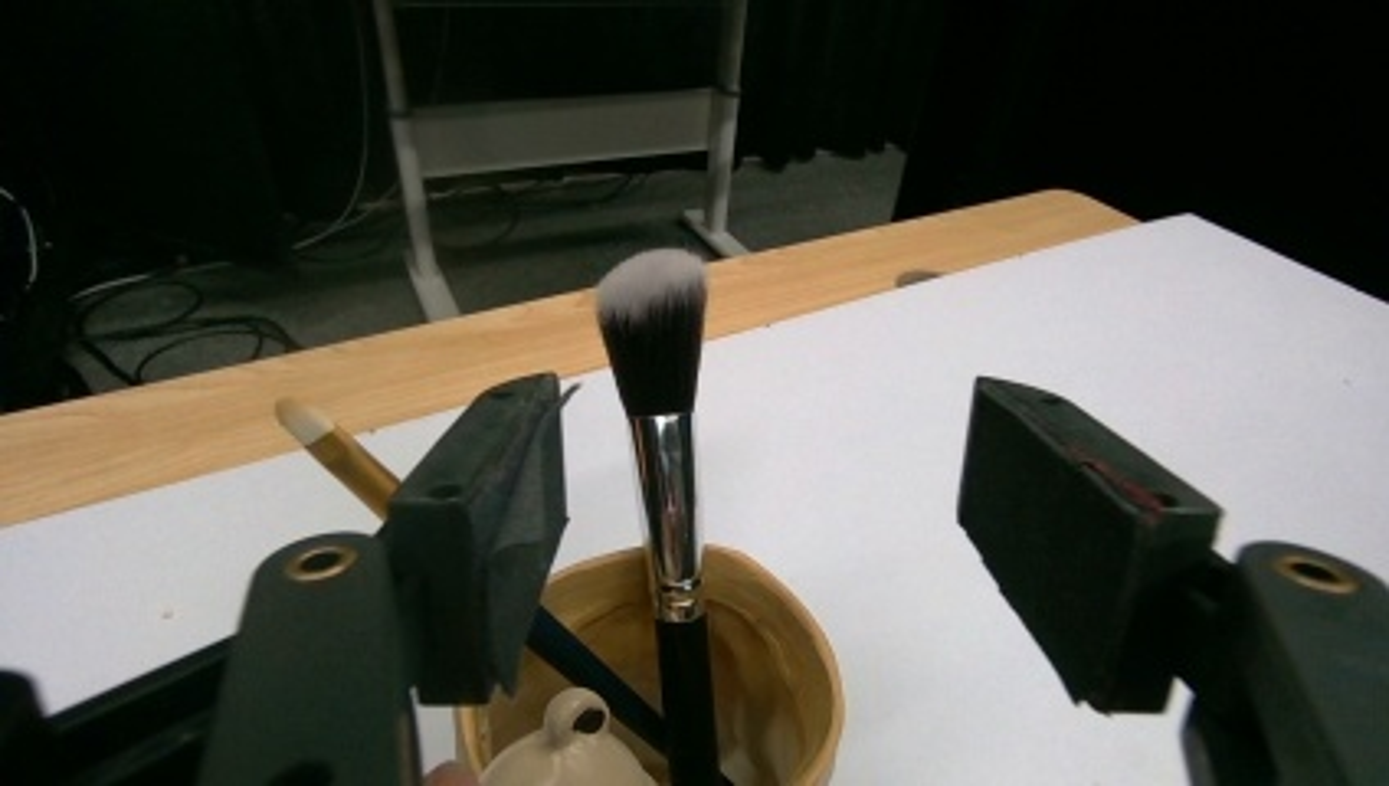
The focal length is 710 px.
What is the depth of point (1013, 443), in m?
0.089
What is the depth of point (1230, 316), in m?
0.427
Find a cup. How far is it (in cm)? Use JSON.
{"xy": [771, 656], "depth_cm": 16.6}
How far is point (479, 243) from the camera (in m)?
1.809
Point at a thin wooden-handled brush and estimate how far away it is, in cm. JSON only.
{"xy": [335, 453], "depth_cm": 14.0}
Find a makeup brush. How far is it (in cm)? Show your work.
Position in the image: (650, 338)
Edges: (650, 253), (662, 712)
Apparent size = sqrt((662 - 650)^2 + (712 - 253)^2) = 459 px
Physical size ≈ 10.0 cm
Distance = focal length * physical size / apparent size = 710 * 10.0 / 459 = 15.5 cm
